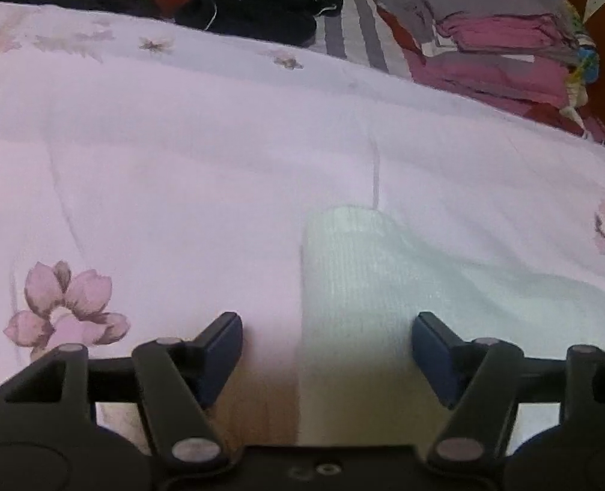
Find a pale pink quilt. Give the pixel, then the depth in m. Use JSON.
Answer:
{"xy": [159, 168], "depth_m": 0.222}

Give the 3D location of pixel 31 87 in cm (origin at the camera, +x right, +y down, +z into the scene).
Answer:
(-17.3, -9.6, 23.1)

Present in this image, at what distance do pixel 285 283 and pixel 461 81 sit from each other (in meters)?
1.039

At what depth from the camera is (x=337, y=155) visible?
268 mm

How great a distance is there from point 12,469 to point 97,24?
353mm

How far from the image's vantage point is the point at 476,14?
1044 millimetres

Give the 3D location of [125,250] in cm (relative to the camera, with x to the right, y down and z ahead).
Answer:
(-7.9, 0.3, 18.8)

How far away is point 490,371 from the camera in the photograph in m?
0.089

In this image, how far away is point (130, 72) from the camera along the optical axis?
264 mm

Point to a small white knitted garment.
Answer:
(357, 283)

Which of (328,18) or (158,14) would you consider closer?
(158,14)

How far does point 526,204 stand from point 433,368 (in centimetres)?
22.3

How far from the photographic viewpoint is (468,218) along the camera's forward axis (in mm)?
268

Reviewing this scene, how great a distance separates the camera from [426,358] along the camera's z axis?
13.4 cm

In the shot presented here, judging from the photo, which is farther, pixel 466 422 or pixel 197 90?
pixel 197 90

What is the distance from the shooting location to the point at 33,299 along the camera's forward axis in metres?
0.161

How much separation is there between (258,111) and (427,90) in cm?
16.8

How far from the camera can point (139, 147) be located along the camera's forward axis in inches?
8.93

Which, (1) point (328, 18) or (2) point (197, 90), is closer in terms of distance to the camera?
(2) point (197, 90)
